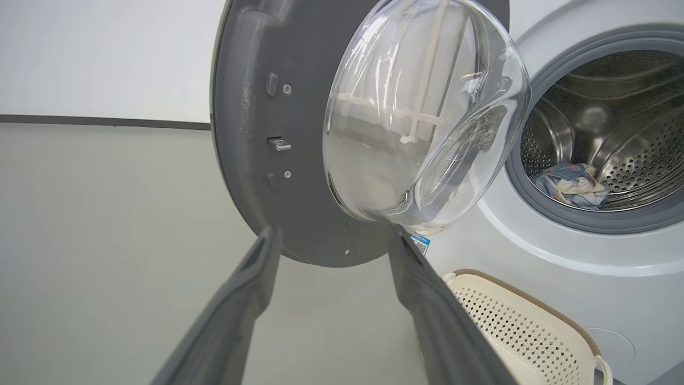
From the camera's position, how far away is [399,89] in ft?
0.809

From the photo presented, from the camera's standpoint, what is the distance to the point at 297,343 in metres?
0.523

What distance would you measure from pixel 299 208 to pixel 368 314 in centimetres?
43.9

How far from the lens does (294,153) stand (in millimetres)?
231

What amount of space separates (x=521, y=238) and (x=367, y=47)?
50.8cm

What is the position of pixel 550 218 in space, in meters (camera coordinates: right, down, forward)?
(0.400, 0.059, 0.484)

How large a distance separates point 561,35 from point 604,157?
1.457 ft

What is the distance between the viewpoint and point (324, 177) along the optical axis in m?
0.267

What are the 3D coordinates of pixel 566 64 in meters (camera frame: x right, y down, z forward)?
(0.351, -0.192, 0.386)

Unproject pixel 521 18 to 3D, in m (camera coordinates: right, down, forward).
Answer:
(0.279, -0.263, 0.385)

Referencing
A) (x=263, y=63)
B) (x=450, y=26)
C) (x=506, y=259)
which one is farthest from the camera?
(x=506, y=259)

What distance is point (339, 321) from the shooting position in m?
0.572

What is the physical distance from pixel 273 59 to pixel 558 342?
0.679 meters

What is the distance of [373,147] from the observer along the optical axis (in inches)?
10.11

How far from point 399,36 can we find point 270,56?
0.123m

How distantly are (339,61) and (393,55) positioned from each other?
0.054 m

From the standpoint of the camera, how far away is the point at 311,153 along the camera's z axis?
24.3 centimetres

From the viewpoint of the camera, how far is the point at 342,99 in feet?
0.772

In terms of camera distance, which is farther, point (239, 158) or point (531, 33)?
point (531, 33)

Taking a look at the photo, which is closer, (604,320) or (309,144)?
(309,144)

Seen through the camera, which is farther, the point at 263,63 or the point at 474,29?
the point at 474,29

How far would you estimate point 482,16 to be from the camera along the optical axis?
10.09 inches

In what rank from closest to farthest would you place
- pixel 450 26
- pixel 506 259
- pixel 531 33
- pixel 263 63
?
pixel 263 63 < pixel 450 26 < pixel 531 33 < pixel 506 259
